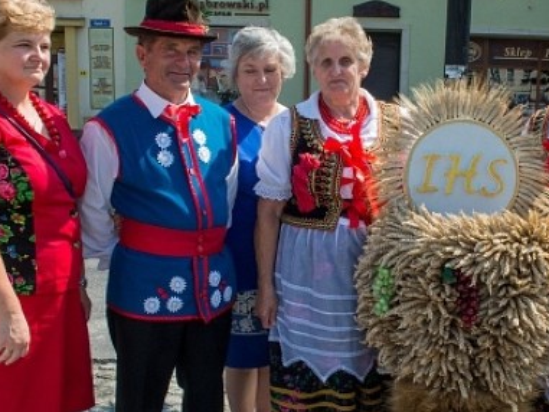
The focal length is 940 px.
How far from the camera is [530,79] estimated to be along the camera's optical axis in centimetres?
1871

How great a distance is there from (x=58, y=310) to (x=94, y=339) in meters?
3.36

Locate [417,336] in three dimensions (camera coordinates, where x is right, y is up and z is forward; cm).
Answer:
(43, -39, 278)

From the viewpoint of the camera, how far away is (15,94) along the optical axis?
3.09 metres

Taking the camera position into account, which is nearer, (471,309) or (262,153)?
(471,309)

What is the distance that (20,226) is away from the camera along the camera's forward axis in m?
3.03

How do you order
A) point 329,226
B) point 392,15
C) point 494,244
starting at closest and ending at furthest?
point 494,244
point 329,226
point 392,15

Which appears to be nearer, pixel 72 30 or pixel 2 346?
pixel 2 346

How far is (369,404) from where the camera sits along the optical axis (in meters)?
3.35

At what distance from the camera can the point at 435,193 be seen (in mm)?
2909

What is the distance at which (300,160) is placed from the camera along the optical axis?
325 cm

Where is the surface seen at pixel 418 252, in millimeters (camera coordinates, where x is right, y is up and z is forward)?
(425, -138, 2760)

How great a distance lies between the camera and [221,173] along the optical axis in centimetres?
337

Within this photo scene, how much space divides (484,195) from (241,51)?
1.40 metres

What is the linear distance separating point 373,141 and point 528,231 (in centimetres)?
75

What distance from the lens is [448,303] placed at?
2.71m

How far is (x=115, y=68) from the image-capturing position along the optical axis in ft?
63.0

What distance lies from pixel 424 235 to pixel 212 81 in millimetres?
16286

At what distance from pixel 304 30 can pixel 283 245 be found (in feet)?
52.4

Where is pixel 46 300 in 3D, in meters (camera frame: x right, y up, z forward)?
(-0.72, -0.30, 3.10)

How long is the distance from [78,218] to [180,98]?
539mm

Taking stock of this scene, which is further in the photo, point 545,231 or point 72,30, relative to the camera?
point 72,30

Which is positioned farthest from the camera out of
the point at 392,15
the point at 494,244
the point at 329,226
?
the point at 392,15
